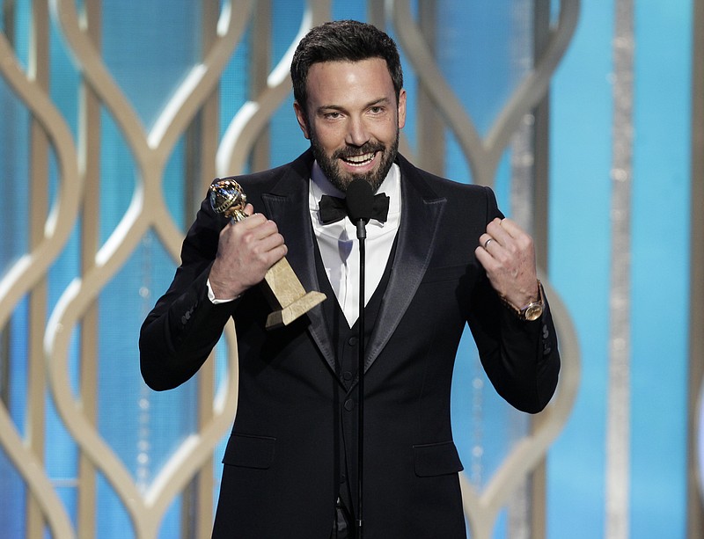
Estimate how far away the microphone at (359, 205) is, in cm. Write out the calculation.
Opposite edges: (362, 179), (358, 239)
Actual span parallel to the image plane ≈ 7.7 cm
Span in pixels = √((362 − 358)² + (239 − 179)²) = 60 px
Focal length ≈ 8810 px
Distance from the camera = focal length × actual span ÷ span in pixels = 8810 × 7.7 ÷ 60 = 1130.6 cm
